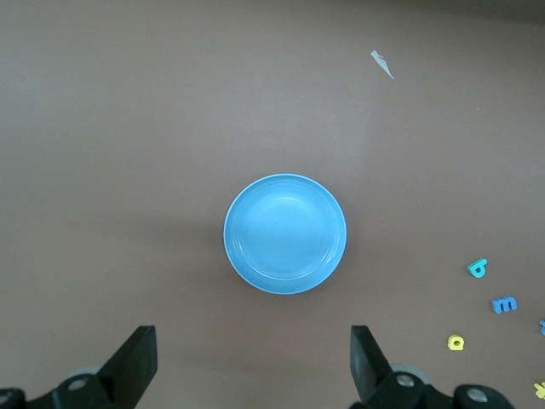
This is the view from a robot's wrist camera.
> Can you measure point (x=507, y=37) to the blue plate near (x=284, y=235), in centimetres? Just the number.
47.4
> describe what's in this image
A round blue plate sits on a plain grey-brown surface, with a few small colourful letter-shaped pieces at the right, a whitish scrap near the top and two black gripper fingers at the bottom.
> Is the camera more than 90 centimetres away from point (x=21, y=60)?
No
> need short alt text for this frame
Blue plate and small colourful letters
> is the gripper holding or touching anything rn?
No, the gripper's fingers are open with nothing between them.
